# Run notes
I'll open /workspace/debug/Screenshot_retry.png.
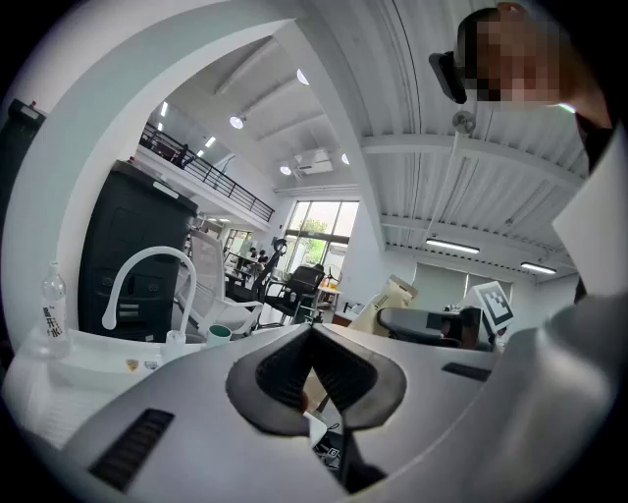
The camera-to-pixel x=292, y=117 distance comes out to 3.58 m.
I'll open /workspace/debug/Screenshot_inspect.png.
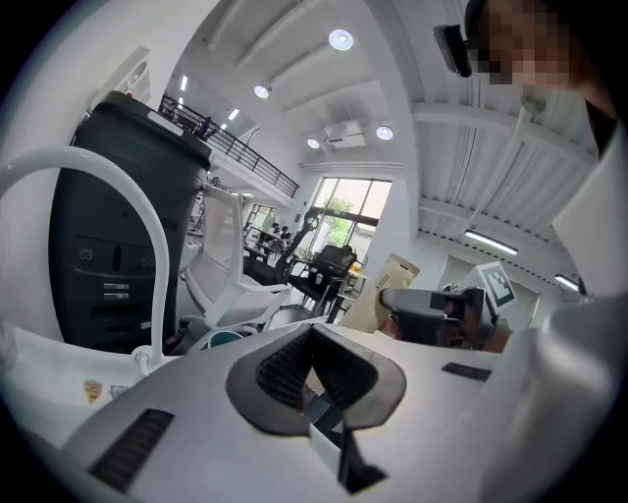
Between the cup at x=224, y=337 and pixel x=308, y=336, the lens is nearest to pixel x=308, y=336.
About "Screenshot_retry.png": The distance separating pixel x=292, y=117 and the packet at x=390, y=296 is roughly 5.39 m.
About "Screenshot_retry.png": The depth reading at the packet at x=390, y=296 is 0.19 m.
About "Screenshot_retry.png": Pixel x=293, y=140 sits 4.46 m from the camera.
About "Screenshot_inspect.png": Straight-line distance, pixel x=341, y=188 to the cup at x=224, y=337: 5.92 m.
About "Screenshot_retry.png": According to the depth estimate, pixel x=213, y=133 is 3.67 m from the camera.
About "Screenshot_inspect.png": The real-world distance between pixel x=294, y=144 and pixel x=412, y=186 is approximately 5.33 m.
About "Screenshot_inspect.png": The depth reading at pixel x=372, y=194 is 4.70 m.
